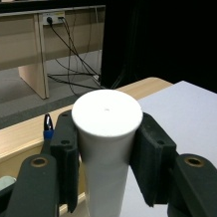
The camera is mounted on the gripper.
**Which one is farther, camera-wise: the white tapered tube @ [106, 142] or the blue-tipped pen @ [47, 127]?**
the blue-tipped pen

**The point at [90, 71] nearer to the lens than the point at [203, 117]? (yes/no)**
no

**Distance from camera: which is greater, the point at [54, 73] or the point at [44, 89]?**
the point at [54, 73]

